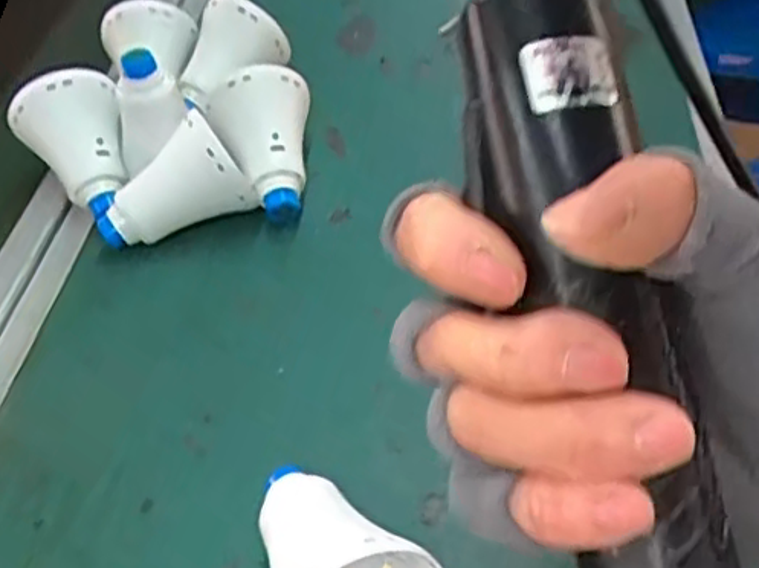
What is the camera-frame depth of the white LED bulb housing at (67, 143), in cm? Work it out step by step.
Opposite edges: (94, 69), (94, 216)
Physical span parallel to the image plane ≈ 8.6 cm
Span in the image = 216 − 69 = 147 px
Focal length ≈ 850 px
Depth = focal length × physical span ÷ span in the image = 850 × 8.6 ÷ 147 = 49.7 cm
